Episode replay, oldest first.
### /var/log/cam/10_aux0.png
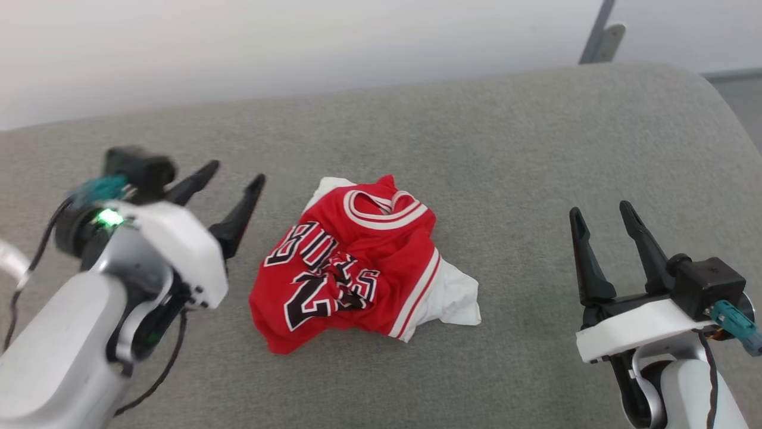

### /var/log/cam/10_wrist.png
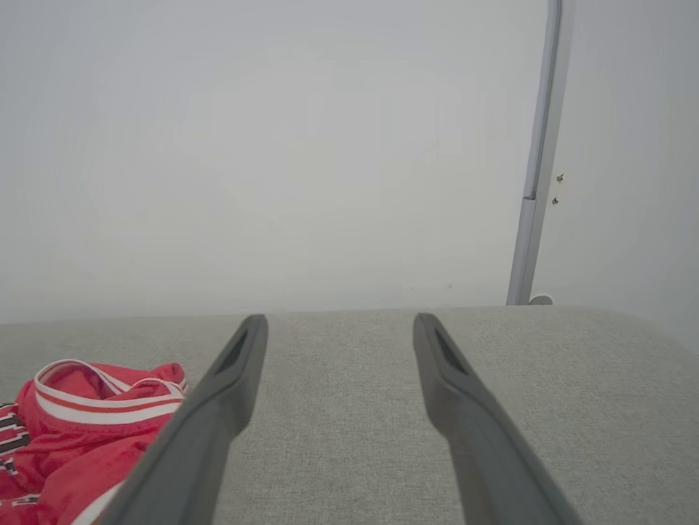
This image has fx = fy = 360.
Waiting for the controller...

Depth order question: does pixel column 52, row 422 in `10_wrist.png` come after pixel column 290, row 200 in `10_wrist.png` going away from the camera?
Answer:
no
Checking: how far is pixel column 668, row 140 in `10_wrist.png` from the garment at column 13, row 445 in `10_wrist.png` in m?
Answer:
0.913 m
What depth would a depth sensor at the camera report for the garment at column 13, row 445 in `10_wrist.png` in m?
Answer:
0.229 m
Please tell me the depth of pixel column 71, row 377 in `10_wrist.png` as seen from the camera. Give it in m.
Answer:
0.246 m
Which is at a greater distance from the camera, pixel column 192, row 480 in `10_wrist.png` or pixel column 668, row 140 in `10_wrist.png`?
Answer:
pixel column 668, row 140 in `10_wrist.png`
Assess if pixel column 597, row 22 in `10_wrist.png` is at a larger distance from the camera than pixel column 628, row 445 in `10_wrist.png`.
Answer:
yes
